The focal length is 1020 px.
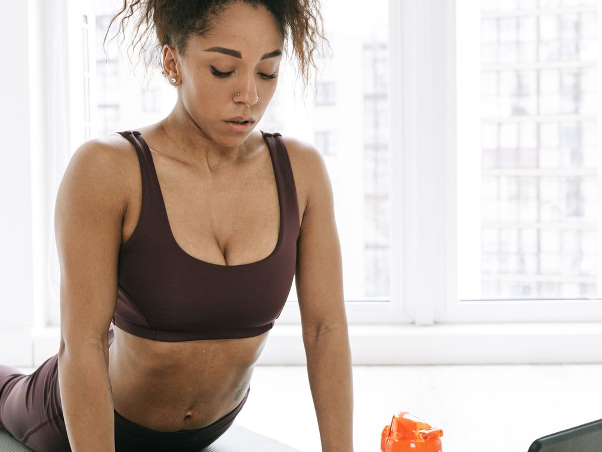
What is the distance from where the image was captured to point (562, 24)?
3312 millimetres

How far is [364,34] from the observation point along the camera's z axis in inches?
131

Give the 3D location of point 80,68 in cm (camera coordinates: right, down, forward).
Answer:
(-72, -52, 341)

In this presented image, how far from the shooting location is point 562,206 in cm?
334

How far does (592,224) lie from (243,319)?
1.96 m

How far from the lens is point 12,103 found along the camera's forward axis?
317cm

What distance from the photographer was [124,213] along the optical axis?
1.61 meters

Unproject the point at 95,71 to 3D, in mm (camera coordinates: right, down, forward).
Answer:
(-681, -512, 3447)

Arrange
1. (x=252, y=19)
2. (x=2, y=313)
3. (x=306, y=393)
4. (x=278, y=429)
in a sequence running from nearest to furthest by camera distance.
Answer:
1. (x=252, y=19)
2. (x=278, y=429)
3. (x=306, y=393)
4. (x=2, y=313)

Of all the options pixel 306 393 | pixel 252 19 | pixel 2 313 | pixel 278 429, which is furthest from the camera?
pixel 2 313

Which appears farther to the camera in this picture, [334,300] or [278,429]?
[278,429]

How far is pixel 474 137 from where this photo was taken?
3.36 m

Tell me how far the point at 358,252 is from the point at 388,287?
152 millimetres

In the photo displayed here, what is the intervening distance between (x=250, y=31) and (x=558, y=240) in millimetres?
2048

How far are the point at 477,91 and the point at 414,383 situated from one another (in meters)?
1.07

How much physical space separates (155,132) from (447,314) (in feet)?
5.96

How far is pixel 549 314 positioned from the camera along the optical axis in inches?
130

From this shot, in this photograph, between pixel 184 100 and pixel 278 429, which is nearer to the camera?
pixel 184 100

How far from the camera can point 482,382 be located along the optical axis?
2806mm

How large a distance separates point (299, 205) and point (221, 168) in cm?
15

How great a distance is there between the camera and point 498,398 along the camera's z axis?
102 inches

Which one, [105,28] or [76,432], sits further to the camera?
[105,28]

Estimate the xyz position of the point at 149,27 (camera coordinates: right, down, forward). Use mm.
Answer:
(-245, -322, 1677)
